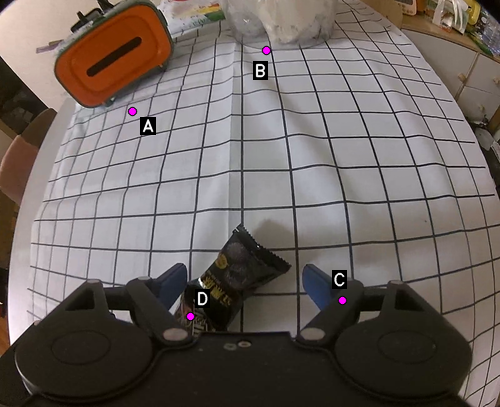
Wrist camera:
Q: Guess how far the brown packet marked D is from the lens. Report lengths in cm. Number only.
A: 15.3
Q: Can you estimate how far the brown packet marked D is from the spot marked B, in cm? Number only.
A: 36.9
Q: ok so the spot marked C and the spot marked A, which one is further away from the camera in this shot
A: spot marked A
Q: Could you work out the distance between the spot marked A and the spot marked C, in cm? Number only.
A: 36.0
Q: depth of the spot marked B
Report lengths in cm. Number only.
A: 30.0
